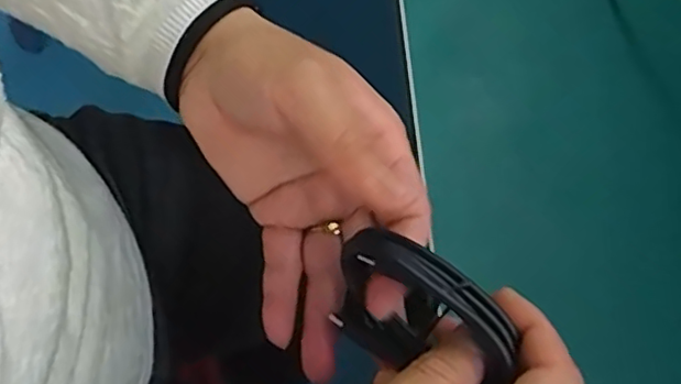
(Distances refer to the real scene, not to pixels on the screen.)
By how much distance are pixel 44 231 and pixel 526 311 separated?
19.2 cm

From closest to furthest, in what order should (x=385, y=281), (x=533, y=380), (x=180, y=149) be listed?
(x=533, y=380)
(x=385, y=281)
(x=180, y=149)

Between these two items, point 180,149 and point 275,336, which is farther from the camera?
point 180,149

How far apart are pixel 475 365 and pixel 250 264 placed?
251 millimetres

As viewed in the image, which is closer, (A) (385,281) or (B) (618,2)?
(A) (385,281)

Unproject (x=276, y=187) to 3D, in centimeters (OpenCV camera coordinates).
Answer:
(-2.7, -0.2, 28.1)

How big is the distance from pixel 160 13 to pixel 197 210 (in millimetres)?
208

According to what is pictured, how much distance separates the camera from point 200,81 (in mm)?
262

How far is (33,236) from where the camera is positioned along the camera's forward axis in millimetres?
267

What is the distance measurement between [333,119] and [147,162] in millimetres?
265

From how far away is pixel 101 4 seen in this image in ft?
0.900

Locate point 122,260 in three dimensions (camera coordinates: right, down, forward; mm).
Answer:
(-120, 38, 365)

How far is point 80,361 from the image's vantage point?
320mm

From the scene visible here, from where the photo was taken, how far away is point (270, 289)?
27.6 cm

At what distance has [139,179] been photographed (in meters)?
0.454

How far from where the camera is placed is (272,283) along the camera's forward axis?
0.909 ft

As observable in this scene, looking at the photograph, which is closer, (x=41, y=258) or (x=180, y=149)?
(x=41, y=258)

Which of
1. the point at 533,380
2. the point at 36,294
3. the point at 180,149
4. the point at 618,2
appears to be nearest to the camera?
the point at 533,380

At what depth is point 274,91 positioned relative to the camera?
0.759 ft

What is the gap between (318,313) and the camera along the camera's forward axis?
0.268m

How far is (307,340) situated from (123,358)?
13.7 cm

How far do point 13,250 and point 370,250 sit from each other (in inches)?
5.42

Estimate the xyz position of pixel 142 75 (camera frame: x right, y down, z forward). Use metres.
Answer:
(-0.085, -0.050, 0.282)
